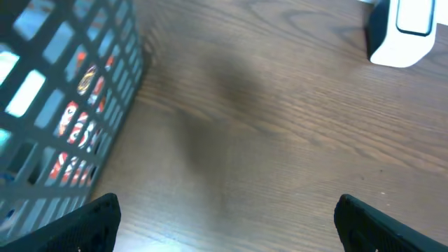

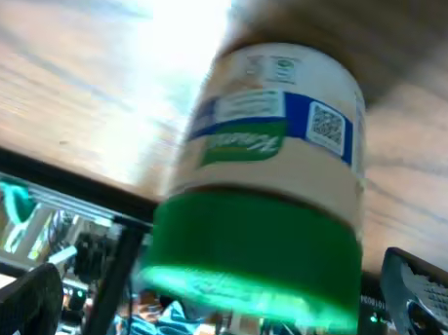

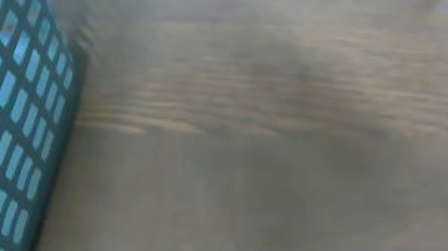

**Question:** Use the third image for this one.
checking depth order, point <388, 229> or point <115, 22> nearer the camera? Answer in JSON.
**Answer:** {"result": "point <388, 229>"}

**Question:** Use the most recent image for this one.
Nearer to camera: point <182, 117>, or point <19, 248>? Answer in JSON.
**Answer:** {"result": "point <19, 248>"}

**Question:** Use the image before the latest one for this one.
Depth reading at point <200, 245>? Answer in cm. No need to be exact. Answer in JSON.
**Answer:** {"result_cm": 8}

